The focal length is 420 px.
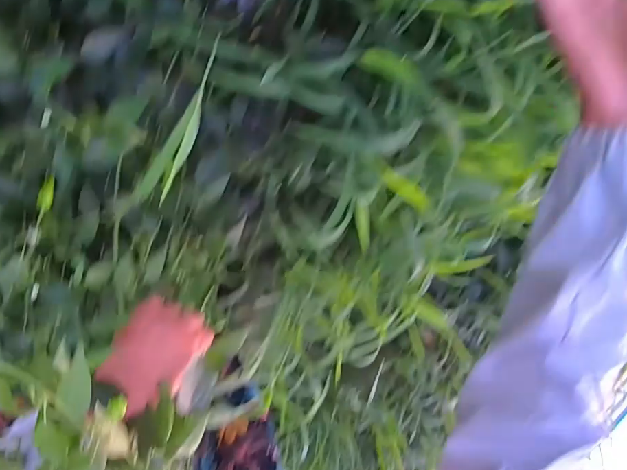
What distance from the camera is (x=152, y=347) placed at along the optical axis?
356 mm

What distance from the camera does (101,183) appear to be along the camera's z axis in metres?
0.430

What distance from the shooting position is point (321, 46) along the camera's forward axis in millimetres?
483

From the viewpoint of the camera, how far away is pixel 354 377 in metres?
1.088

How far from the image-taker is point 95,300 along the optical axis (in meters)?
0.452

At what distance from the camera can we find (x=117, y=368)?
13.04 inches

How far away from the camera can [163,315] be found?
0.387 m

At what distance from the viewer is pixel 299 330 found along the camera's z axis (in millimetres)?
639

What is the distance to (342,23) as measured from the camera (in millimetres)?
581
